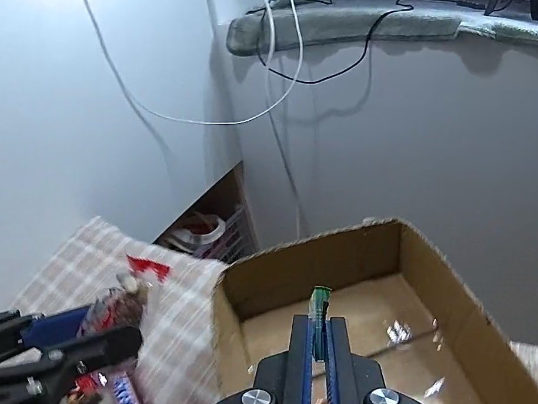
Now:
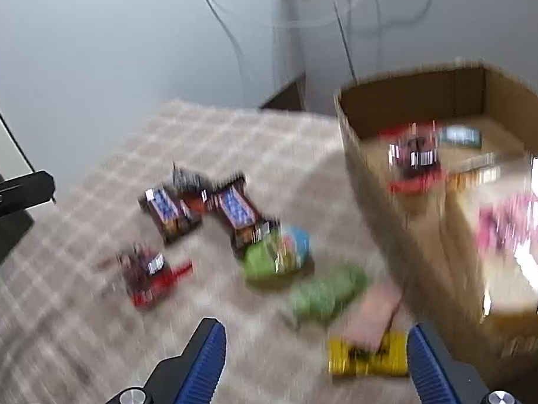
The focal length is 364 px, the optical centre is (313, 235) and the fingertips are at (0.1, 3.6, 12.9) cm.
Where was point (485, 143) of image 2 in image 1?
[392, 319]
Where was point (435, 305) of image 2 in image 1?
out of view
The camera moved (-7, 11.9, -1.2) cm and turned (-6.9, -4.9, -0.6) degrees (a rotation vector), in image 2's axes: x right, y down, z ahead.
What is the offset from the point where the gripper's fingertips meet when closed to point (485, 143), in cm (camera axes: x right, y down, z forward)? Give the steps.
In image 1: (392, 319)
Lens distortion: too large to triangulate
Depth by eye ≈ 30.2 cm
Right of the camera ≈ 15.9 cm
Down from the camera ≈ -8.5 cm
From the fingertips = (right, down, depth) − fingertips = (15.9, -8.5, 30.2) − (0.1, 3.6, 12.9) = (15.8, -12.1, 17.3) cm
Is that point where the fingertips would close? no
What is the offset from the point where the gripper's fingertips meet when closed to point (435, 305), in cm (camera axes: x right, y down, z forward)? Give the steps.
In image 1: out of view, so can't triangulate
Depth by eye ≈ 18.6 cm
Right of the camera ≈ 6.6 cm
Down from the camera ≈ 3.8 cm
From the fingertips = (right, down, depth) − fingertips = (6.6, 3.8, 18.6) − (0.1, 3.6, 12.9) = (6.5, 0.2, 5.7) cm
Is that point where the fingertips would close? no
